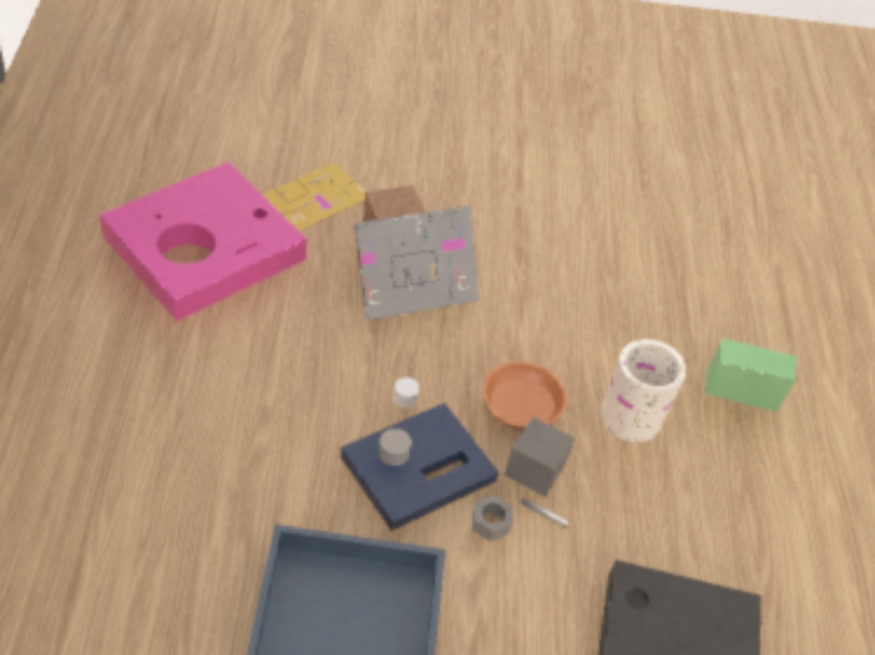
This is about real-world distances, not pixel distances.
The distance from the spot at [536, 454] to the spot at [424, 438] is 8 centimeters.
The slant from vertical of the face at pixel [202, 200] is 90 deg.
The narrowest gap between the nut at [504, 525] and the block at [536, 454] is 3 centimeters.
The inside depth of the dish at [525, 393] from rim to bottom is 1 centimeter.
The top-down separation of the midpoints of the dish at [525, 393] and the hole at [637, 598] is 18 centimeters.
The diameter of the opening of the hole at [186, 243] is 5 centimeters.
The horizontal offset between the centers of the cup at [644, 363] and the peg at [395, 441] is 19 centimeters.
